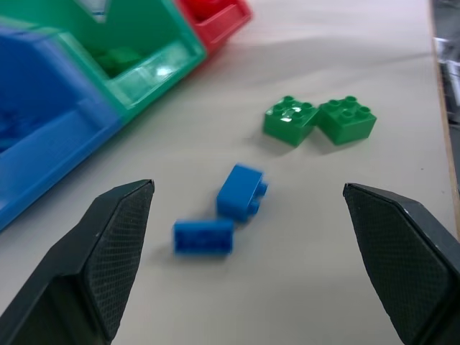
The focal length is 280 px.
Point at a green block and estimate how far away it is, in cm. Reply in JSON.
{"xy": [290, 121], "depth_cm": 21.0}
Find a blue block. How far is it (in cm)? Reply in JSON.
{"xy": [243, 187], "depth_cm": 16.5}
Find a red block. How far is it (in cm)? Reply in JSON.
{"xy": [214, 19], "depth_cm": 28.6}
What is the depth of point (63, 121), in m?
0.167
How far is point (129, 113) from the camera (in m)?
0.201
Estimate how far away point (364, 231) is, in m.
0.089
